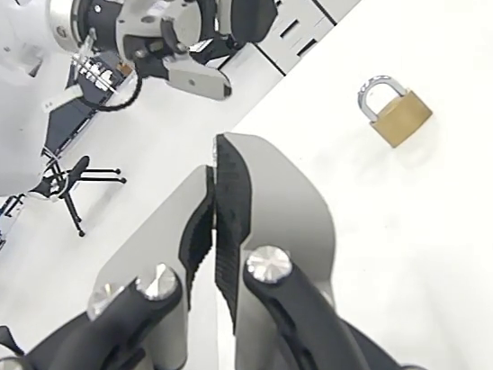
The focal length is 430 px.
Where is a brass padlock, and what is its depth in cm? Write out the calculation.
Pixel: (403, 114)
Edge pixels: (371, 126), (407, 90)
Apparent span = √((407 - 371)² + (126 - 90)²) = 51 px
Real span ≈ 4.0 cm
Distance = focal length · real span / apparent span = 430 · 4.0 / 51 = 33.7 cm
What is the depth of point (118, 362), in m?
0.073
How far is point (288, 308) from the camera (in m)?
0.077
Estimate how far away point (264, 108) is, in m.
0.671
